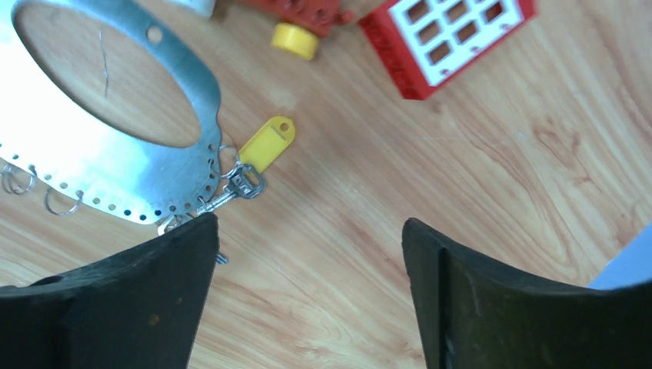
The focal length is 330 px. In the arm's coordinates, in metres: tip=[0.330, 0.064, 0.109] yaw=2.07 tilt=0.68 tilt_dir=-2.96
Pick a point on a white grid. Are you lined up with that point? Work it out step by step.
White grid: at (450, 39)
Spot straight below the gripper: (283, 177)
Offset right in the image: about 0.102 m
Offset up in the image: about 0.090 m
Image right, in the arm's axes = (cos(yaw), sin(yaw)) = (cos(2.07), sin(2.07)) = (-0.479, 0.878)
Image up, in the arm's axes = (-sin(yaw), cos(yaw)) = (-0.878, -0.479)
Move = offset right * image right + offset up * image up = 0.102 * (-0.479, 0.878) + 0.090 * (-0.878, -0.479) = (-0.128, 0.046) m
Target = tip + move = (0.330, 0.064) + (-0.128, 0.046) = (0.202, 0.110) m
Distance to move = sqrt((-0.128)^2 + 0.046^2) = 0.136 m
Lined up (within 0.02 m)? 0.136 >= 0.02, so no
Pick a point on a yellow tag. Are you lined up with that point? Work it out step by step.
Yellow tag: at (266, 145)
Spot straight below the gripper: (283, 177)
Offset right in the image: about -0.011 m
Offset up in the image: about 0.023 m
Image right, in the arm's axes = (cos(yaw), sin(yaw)) = (cos(2.07), sin(2.07)) = (-0.479, 0.878)
Image up, in the arm's axes = (-sin(yaw), cos(yaw)) = (-0.878, -0.479)
Move = offset right * image right + offset up * image up = -0.011 * (-0.479, 0.878) + 0.023 * (-0.878, -0.479) = (-0.015, -0.021) m
Target = tip + move = (0.330, 0.064) + (-0.015, -0.021) = (0.315, 0.043) m
Distance to move = sqrt((-0.015)^2 + (-0.021)^2) = 0.026 m
Lined up (within 0.02 m)? 0.026 >= 0.02, so no
